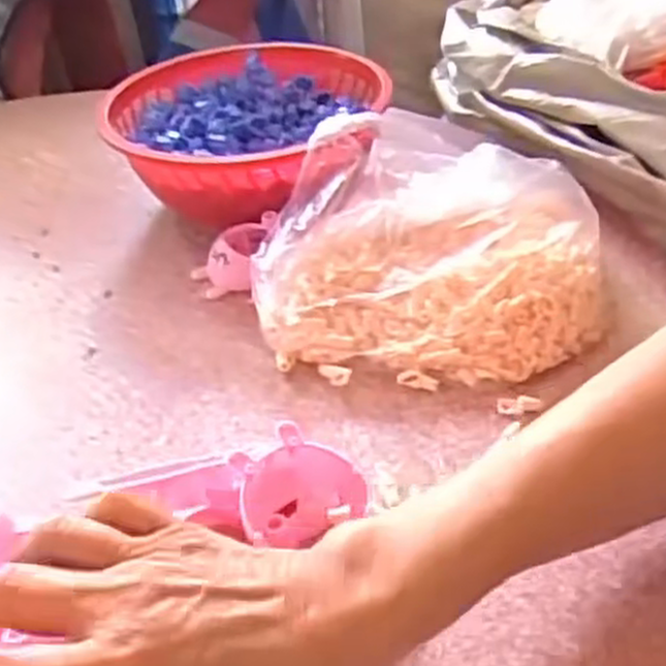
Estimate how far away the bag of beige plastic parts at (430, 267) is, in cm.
55.8
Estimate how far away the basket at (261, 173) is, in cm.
68.6
